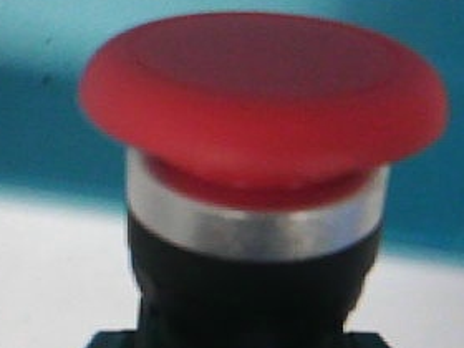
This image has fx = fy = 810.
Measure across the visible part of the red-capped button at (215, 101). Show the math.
Physical size ~ 4.1 cm
Edges: (82, 101), (446, 101)
Apparent size = 446 - 82 = 364 px
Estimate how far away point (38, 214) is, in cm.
30.6
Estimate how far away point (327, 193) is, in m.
0.084
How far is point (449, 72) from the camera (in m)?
0.312
